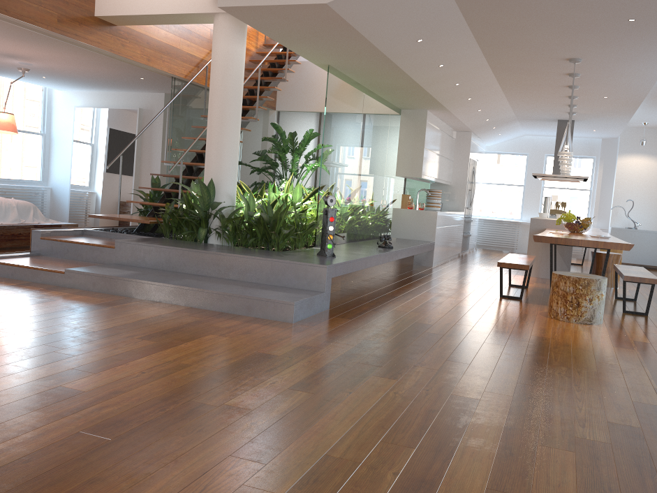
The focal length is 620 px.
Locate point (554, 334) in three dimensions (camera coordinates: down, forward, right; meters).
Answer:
(0.68, 4.75, 1.74)

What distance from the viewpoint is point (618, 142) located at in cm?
1246

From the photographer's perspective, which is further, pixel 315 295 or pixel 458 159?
pixel 458 159

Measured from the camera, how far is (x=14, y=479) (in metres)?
1.91

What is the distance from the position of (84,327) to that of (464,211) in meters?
8.53

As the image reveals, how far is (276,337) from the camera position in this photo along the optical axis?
157 inches

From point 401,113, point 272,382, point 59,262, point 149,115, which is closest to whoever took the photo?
point 272,382

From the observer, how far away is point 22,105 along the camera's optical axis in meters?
10.4

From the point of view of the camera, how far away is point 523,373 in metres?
3.55

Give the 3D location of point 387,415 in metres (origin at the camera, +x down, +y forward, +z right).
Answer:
(0.74, 2.71, 0.26)

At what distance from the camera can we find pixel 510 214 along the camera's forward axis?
1359 centimetres

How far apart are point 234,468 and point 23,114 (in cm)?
1003

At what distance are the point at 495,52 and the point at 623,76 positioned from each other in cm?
172

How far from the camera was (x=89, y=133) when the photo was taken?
10.4 meters

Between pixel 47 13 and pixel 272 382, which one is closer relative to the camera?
pixel 272 382

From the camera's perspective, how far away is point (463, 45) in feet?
19.6

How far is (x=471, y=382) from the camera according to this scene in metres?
3.30

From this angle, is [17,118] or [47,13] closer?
[47,13]

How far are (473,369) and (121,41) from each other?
5380 mm

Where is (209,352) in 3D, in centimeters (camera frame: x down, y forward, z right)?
(60, 350, -67)

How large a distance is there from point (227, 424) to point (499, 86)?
6.84 metres

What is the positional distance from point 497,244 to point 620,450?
11.5 meters

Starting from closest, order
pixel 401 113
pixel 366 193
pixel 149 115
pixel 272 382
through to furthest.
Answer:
1. pixel 272 382
2. pixel 366 193
3. pixel 401 113
4. pixel 149 115
